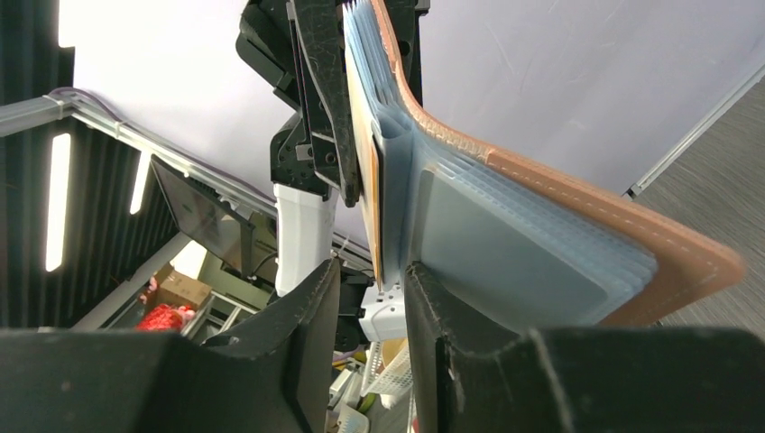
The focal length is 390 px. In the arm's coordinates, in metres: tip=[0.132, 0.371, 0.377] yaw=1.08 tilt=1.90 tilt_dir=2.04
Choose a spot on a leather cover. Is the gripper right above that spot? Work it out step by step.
Leather cover: at (702, 266)
Where the gripper would land: below the image
Error right in the image ≈ 0.054 m
Error up in the image ≈ -0.067 m (as if seen from straight overhead; perspective puts the point's pixel above the landing spot)
Image right, in the arm's axes = (cos(yaw), sin(yaw)) = (cos(1.08), sin(1.08)) = (0.471, 0.882)
Image up, in the arm's axes = (-sin(yaw), cos(yaw)) = (-0.882, 0.471)
Move = error right * image right + error up * image up = 0.054 * (0.471, 0.882) + (-0.067) * (-0.882, 0.471) = (0.085, 0.016) m
New position = tip + move = (0.132, 0.371) + (0.085, 0.016) = (0.217, 0.387) m
Distance to move = sqrt(0.085^2 + 0.016^2) = 0.086 m
Lined up (within 0.02 m)? 0.086 >= 0.02, so no
